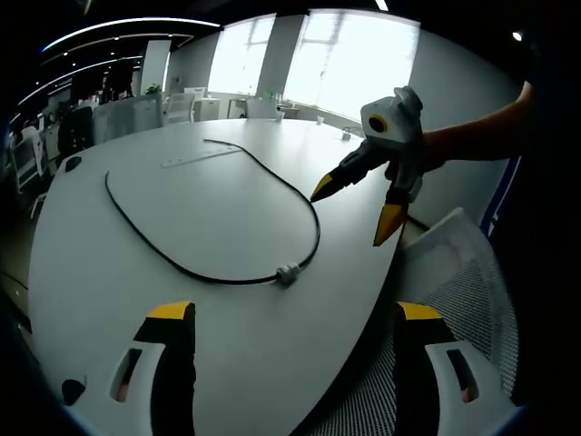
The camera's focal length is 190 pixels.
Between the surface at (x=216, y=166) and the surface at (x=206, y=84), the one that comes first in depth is the surface at (x=216, y=166).
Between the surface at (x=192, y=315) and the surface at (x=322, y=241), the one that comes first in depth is the surface at (x=192, y=315).
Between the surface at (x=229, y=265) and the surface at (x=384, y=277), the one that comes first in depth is the surface at (x=229, y=265).
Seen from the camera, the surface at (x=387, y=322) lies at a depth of 24 cm.
